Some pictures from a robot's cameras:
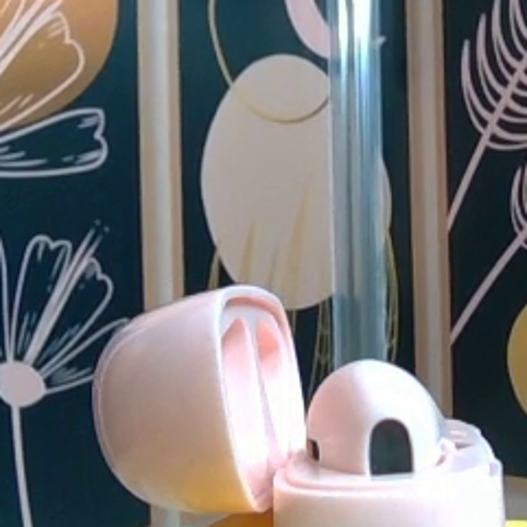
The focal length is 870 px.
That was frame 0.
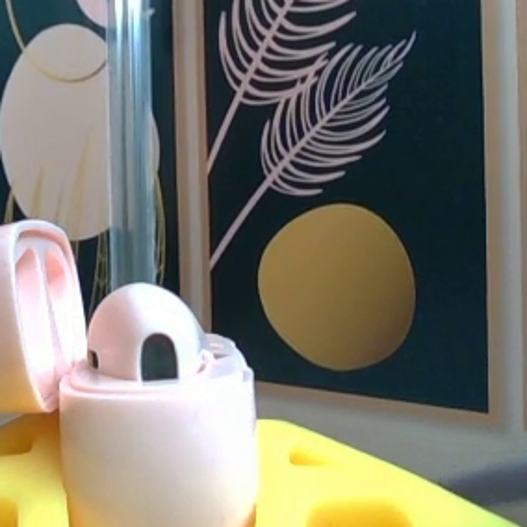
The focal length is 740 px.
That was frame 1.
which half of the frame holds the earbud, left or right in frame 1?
Left
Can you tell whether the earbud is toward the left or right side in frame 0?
Right
